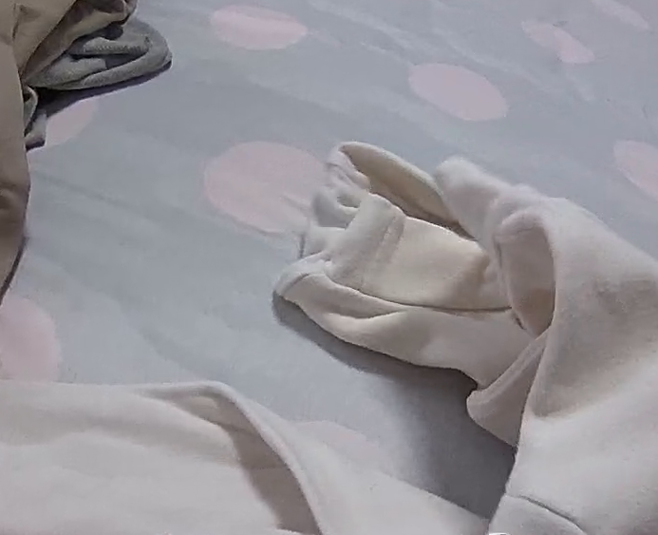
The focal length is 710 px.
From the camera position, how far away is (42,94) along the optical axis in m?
0.41

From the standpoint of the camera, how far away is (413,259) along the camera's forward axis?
0.905 ft

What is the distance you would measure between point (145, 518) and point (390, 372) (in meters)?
0.12

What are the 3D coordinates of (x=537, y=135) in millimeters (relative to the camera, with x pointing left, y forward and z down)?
(-140, 463, -92)

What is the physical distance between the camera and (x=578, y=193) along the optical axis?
419 mm

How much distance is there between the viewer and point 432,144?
16.78 inches

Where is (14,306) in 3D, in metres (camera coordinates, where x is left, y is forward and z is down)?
(0.137, 0.289, 0.013)

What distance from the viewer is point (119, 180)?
0.36 metres

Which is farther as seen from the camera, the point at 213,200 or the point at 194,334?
the point at 213,200

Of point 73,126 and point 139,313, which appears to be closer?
point 139,313

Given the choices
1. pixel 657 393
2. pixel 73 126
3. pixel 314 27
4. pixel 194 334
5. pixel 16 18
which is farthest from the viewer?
pixel 314 27

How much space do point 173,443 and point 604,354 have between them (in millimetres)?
152

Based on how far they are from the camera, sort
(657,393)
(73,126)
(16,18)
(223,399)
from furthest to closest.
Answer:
(73,126)
(16,18)
(223,399)
(657,393)

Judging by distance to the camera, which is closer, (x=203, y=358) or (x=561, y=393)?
(x=561, y=393)

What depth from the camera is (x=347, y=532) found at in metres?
0.20

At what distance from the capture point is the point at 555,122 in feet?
1.58

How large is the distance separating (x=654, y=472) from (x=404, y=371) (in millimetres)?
141

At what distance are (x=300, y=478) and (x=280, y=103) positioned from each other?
27.3cm

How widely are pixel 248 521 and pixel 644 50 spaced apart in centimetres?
62.2

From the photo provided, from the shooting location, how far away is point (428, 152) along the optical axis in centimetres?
41.9

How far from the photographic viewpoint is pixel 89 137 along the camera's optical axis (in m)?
0.38

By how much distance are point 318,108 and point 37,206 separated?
0.18 m

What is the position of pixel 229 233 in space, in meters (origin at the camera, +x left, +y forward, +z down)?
(0.048, 0.340, -0.017)
